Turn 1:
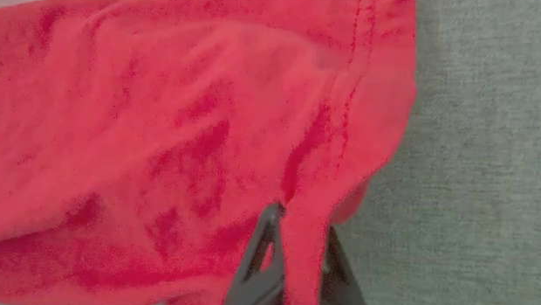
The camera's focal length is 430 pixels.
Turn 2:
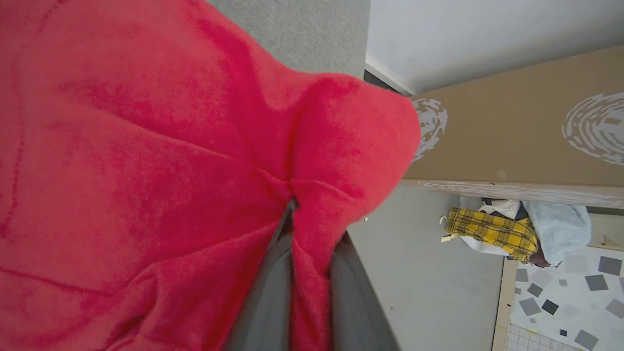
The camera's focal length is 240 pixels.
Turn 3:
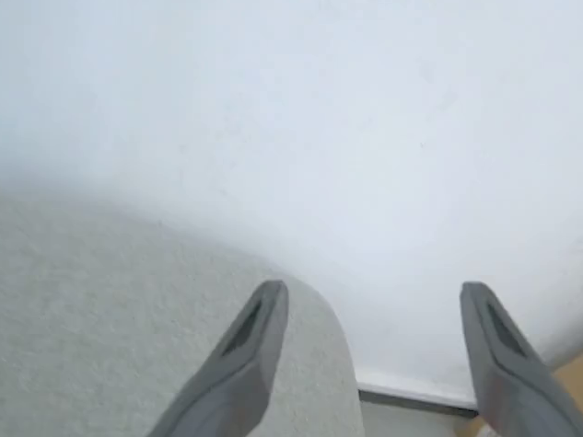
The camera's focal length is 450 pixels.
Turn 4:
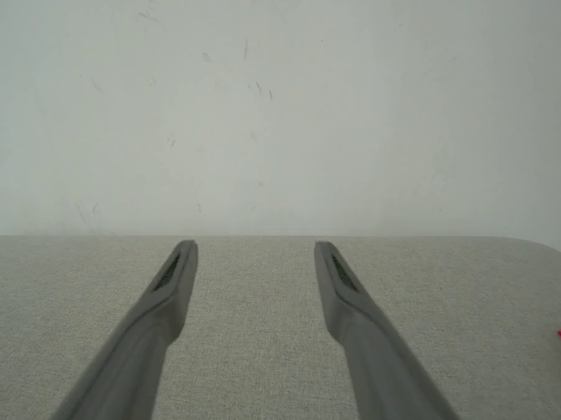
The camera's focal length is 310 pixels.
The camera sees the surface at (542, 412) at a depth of 22 cm.
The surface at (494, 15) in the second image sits 42 cm from the camera.
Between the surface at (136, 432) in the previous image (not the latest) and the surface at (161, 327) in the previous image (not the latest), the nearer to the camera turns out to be the surface at (136, 432) in the previous image (not the latest).
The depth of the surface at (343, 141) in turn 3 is 44 cm.
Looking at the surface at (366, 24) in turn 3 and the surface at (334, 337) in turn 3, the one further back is the surface at (334, 337) in turn 3.
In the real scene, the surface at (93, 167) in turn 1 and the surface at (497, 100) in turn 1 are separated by 13 cm, point to point.
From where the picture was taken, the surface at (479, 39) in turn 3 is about 37 cm away.
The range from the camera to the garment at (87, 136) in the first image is 15 cm.
